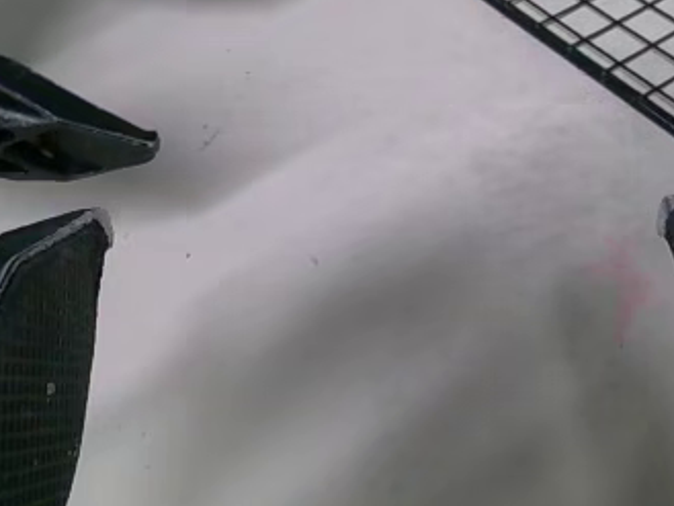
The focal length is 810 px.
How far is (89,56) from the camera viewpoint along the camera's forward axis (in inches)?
8.86

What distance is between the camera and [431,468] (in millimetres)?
152

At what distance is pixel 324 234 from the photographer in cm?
18.5

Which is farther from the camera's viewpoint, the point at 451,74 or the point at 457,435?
the point at 451,74

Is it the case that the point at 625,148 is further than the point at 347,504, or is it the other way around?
the point at 625,148

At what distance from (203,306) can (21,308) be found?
10.0cm

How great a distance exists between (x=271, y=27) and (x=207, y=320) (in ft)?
0.318

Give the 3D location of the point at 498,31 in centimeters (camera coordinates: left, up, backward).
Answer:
(-4.5, 6.1, -22.1)

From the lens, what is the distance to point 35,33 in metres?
0.231

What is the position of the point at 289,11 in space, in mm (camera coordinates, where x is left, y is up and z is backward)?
(14, 70, -231)

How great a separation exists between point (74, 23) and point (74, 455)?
176mm

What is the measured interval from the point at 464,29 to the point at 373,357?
10.5 cm

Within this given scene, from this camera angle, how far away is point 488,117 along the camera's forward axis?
0.202 metres

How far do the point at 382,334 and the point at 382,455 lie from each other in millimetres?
26

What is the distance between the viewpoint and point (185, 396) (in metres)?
0.162

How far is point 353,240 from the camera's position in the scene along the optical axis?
183 mm

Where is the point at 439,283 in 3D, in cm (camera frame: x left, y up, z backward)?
(-2.2, -0.6, -17.5)

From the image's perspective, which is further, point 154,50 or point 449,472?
point 154,50

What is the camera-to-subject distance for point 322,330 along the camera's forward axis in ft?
0.557

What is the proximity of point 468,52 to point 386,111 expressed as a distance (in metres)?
0.031

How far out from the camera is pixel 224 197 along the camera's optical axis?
0.193 meters
